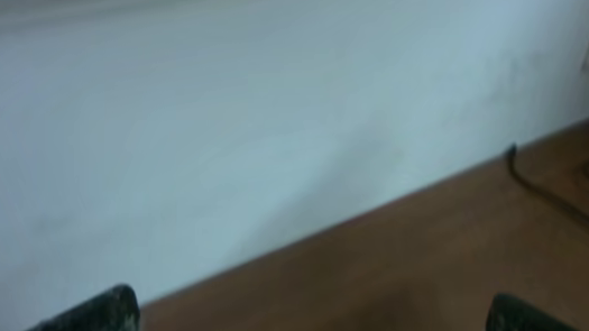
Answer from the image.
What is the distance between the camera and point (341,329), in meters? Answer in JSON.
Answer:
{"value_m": 0.433}
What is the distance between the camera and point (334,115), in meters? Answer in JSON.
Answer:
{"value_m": 0.483}
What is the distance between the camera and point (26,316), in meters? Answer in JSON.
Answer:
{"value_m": 0.456}
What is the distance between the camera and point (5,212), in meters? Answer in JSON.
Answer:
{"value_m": 0.385}
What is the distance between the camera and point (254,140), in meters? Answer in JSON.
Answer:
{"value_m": 0.455}
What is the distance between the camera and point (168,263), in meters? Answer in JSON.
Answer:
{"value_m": 0.499}
